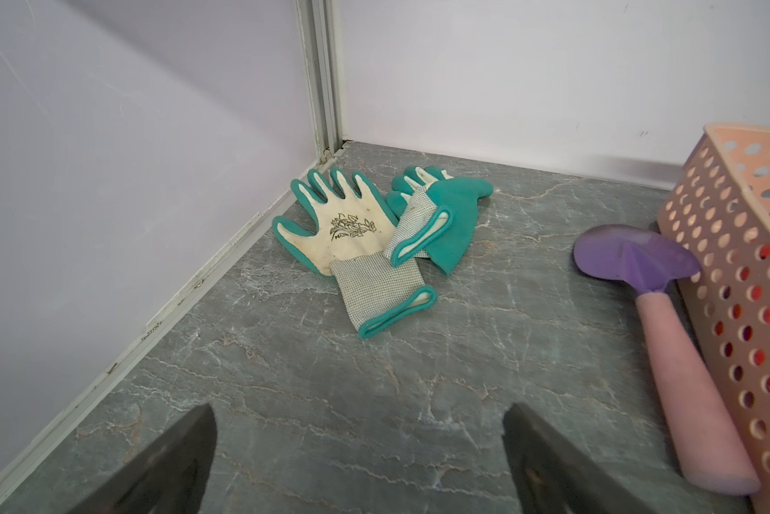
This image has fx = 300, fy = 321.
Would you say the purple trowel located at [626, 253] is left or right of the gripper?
Hmm, right.

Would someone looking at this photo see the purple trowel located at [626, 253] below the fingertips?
No.

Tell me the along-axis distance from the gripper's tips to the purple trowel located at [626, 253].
Around 14.2 centimeters forward.

